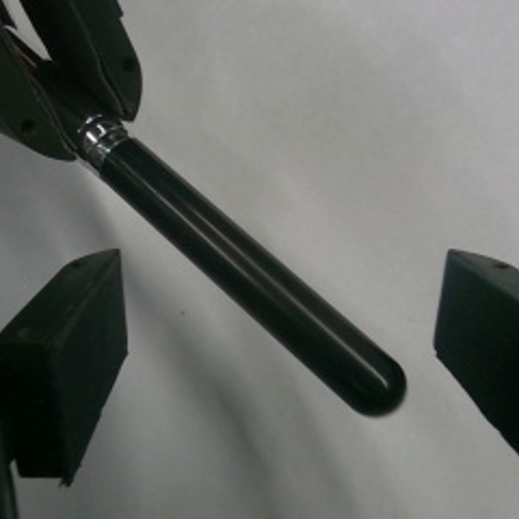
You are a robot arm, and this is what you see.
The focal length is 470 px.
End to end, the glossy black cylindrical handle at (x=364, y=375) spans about 0.08 meters.
